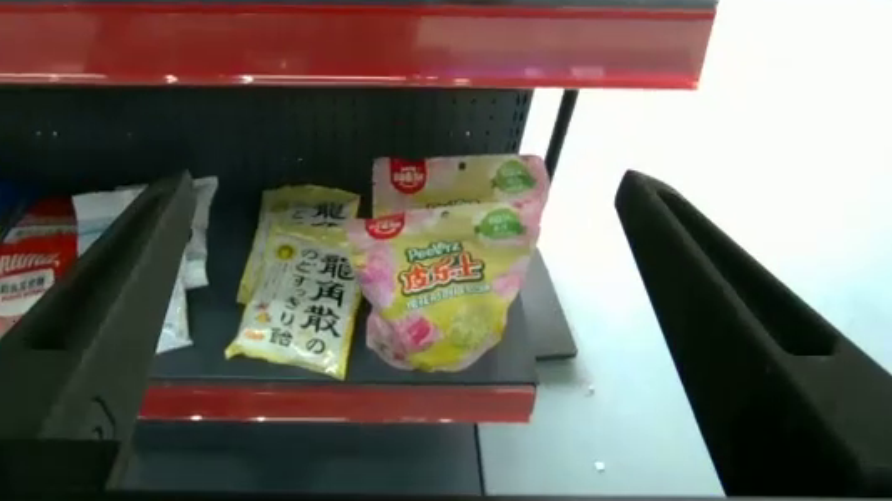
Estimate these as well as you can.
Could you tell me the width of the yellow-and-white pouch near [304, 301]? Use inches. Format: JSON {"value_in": 4.6}
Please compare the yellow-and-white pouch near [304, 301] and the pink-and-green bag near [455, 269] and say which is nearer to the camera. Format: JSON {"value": "pink-and-green bag"}
